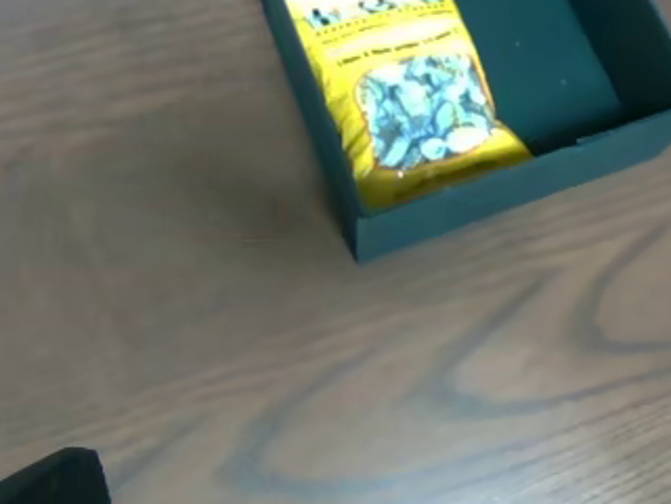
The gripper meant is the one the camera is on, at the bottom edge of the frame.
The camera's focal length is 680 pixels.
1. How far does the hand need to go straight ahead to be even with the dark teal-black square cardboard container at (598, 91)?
About 37.6 centimeters.
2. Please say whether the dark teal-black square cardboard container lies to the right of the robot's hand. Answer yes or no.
Yes.
